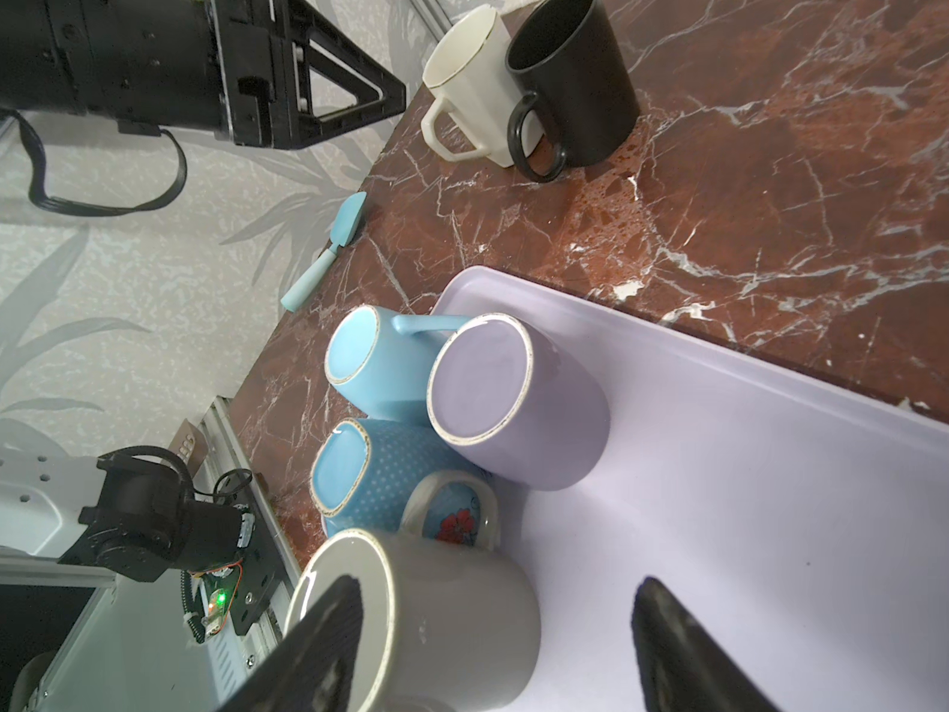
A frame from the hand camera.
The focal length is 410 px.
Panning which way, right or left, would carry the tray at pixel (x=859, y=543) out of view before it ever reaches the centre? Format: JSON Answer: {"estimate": "left"}
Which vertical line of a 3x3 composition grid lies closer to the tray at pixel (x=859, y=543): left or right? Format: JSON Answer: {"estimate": "right"}
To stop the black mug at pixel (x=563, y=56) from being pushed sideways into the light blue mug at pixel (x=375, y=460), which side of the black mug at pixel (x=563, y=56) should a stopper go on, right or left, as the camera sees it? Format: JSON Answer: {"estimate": "left"}
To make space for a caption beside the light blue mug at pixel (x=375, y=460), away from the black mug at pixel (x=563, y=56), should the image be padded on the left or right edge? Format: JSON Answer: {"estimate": "left"}
